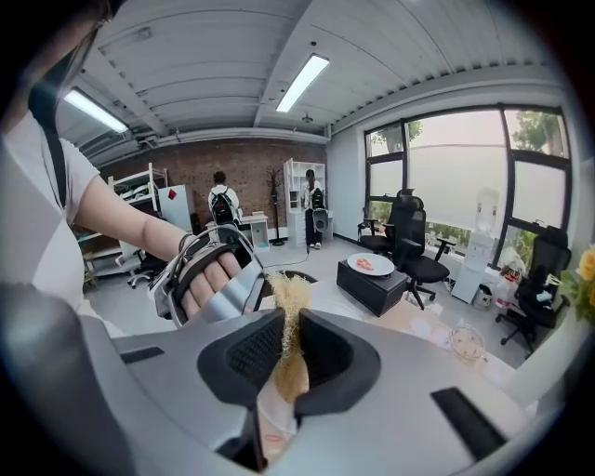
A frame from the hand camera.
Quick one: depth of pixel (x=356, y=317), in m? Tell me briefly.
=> Looking through the camera, pixel (x=356, y=317) is about 0.35 m away.
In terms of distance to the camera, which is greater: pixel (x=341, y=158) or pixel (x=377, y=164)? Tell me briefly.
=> For pixel (x=341, y=158) versus pixel (x=377, y=164), the deeper object is pixel (x=341, y=158).
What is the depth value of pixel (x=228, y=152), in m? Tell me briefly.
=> In camera coordinates, pixel (x=228, y=152) has a depth of 2.59 m.
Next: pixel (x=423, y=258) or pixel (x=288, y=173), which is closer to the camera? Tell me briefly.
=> From the camera's viewpoint, the closer of pixel (x=423, y=258) and pixel (x=288, y=173) is pixel (x=423, y=258).
